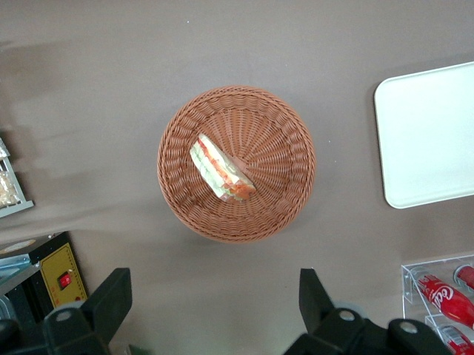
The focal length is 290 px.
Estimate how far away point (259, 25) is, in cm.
54.3
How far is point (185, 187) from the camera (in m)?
0.58
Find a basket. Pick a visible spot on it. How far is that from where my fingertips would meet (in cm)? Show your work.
Where the fingertips would meet: pixel (217, 273), depth: about 16.3 cm
Basket: pixel (257, 129), depth: about 56.4 cm
Forward = object depth - fingertip depth = 56.4 - 16.3 = 40.1 cm
Right of the fingertips: about 4.8 cm
Down from the fingertips: about -15.4 cm
Total distance = sqrt(forward^2 + right^2 + down^2) = sqrt(40.1^2 + 4.8^2 + (-15.4)^2) = 43.2 cm
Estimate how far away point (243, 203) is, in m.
0.59
